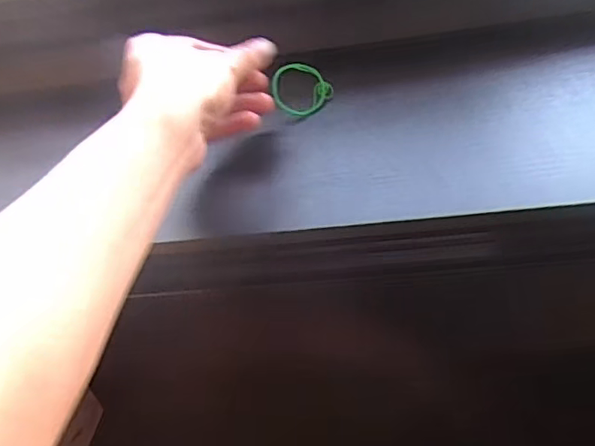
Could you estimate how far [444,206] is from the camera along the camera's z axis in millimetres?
343

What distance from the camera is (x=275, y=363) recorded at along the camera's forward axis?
4.202 feet

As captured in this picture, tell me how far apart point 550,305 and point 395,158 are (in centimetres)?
81.7

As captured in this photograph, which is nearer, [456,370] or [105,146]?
[105,146]

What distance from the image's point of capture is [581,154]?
357mm

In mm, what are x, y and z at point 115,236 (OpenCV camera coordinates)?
(-77, 6, 240)

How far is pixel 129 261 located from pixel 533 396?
97.3cm

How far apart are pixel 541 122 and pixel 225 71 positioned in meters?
0.21

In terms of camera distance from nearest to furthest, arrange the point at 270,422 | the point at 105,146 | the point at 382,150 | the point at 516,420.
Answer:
the point at 105,146, the point at 382,150, the point at 516,420, the point at 270,422

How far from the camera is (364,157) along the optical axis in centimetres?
38.6

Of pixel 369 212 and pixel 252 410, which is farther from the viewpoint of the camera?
pixel 252 410

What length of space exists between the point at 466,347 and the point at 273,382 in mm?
445

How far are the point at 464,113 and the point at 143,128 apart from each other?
9.17 inches

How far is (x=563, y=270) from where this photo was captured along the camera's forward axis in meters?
1.04

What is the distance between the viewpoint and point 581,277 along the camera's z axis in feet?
3.41

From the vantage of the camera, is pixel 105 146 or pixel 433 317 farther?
pixel 433 317

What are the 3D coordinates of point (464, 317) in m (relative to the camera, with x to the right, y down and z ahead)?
(0.321, 0.181, 1.089)

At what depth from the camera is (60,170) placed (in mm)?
247

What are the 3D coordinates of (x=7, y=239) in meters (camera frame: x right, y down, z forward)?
(-0.110, 0.006, 0.215)

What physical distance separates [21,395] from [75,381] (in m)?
0.03

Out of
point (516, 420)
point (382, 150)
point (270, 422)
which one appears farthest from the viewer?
point (270, 422)

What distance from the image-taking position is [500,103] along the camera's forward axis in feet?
1.31

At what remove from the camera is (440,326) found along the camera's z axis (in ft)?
3.67
